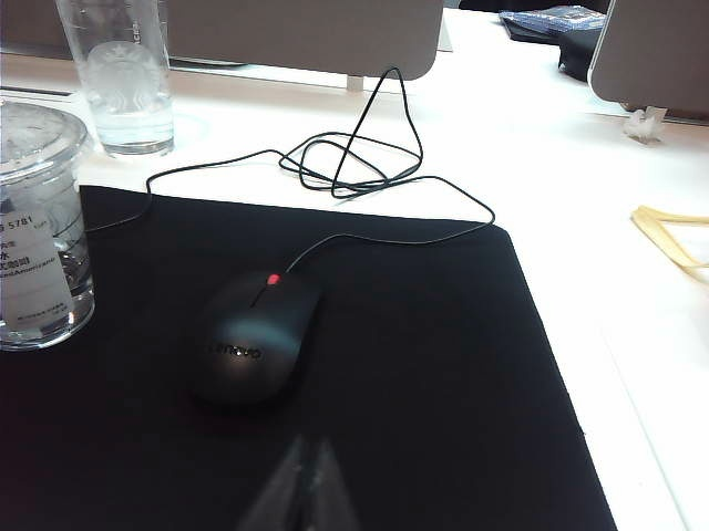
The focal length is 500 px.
how far to the cup lid from gripper tips in each direction
(Unit: inches) Just the number. Positive means right and up and forward. Answer: -5.5, +0.4, +6.3
how far to the taller cup near (116, 38) from gripper tips in each direction
(Unit: inches) Just the number. Use signs: + is right and up and forward. Answer: -7.5, +1.0, +14.3
